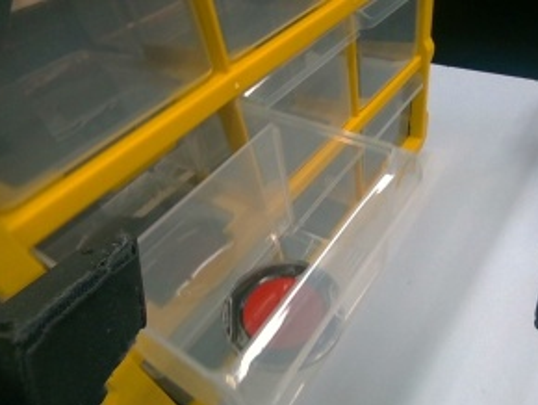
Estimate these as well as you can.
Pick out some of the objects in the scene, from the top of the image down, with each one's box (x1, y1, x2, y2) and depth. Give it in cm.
- clear plastic drawer: [356, 0, 419, 102]; 33.8 cm
- clear plastic drawer: [245, 24, 354, 128]; 27.7 cm
- clear plastic drawer: [362, 76, 423, 145]; 41.2 cm
- clear plastic drawer: [37, 115, 234, 266]; 18.7 cm

